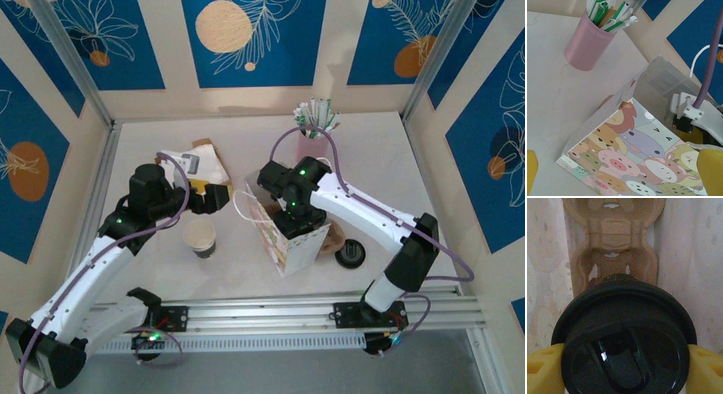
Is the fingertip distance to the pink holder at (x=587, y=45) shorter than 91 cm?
yes
